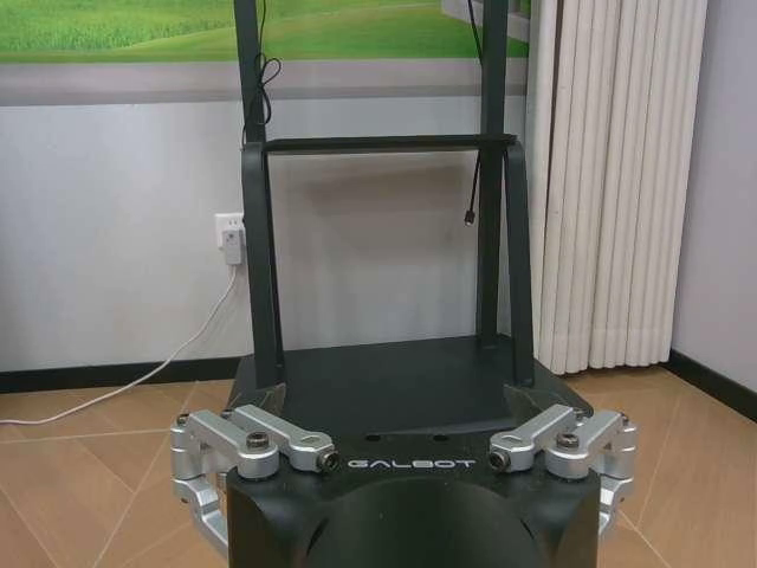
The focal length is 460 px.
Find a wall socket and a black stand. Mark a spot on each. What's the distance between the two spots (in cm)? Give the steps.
Wall socket: at (227, 221), depth ≈ 110.4 cm
Black stand: at (438, 385), depth ≈ 96.9 cm
Offset across the image ≈ 60.4 cm
Depth offset = 110.4 - 96.9 = 13.5 cm
Straight-line distance = sqrt(offset across the image^2 + depth offset^2) = sqrt(60.4^2 + 13.5^2) = 61.9 cm
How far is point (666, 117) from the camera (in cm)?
101.4
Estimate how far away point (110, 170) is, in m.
1.054
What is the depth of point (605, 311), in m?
1.116
